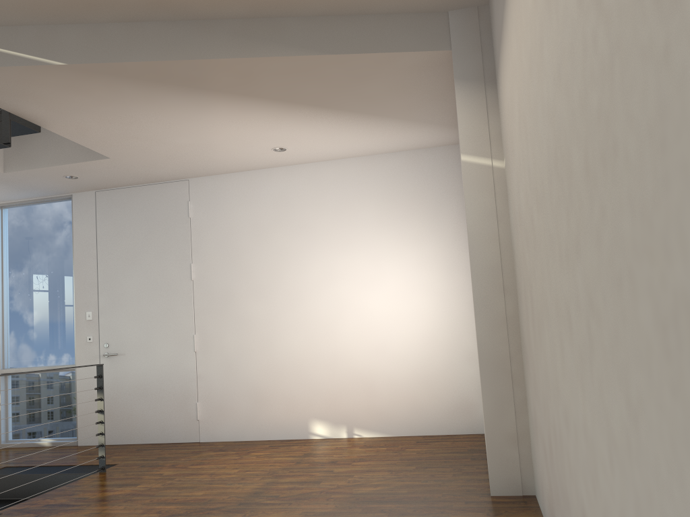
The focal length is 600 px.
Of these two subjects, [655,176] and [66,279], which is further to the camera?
[66,279]

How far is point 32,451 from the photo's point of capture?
4965 mm

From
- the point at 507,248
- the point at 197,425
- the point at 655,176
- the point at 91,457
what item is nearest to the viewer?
the point at 655,176

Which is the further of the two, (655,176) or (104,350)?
(104,350)

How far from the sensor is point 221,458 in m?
4.13

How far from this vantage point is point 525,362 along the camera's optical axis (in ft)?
8.76

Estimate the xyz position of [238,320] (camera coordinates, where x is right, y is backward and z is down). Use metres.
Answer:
(-0.87, -4.88, 0.38)

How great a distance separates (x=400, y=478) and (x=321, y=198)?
7.81 feet

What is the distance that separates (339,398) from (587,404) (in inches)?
140

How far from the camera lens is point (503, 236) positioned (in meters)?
2.90

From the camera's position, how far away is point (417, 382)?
14.9ft

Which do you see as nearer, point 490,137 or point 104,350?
point 490,137

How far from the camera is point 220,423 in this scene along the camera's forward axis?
15.9ft

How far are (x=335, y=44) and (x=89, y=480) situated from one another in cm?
297

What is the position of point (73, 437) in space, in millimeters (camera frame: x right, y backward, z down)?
(-2372, -5212, 1430)

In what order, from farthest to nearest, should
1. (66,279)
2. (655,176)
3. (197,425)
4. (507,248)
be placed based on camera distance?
(66,279) → (197,425) → (507,248) → (655,176)

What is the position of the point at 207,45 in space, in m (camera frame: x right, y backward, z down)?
(-0.68, -2.96, -1.13)

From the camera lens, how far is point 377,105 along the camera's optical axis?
3.71 meters

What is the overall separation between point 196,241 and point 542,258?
3748mm

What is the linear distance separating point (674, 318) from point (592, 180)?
405mm

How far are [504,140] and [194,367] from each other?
3.23 meters

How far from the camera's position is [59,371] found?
5.27m

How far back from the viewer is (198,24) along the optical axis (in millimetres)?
2969
